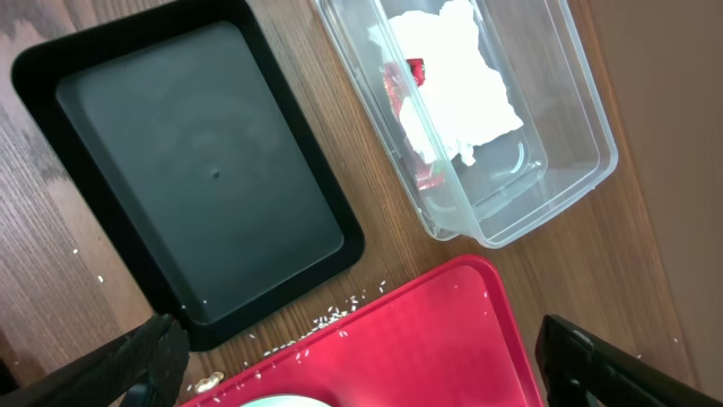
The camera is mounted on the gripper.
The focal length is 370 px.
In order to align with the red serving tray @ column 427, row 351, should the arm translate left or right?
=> right
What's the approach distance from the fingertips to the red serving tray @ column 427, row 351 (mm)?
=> 230 mm
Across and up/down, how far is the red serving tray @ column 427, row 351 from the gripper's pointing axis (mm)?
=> 75 mm right / 261 mm down
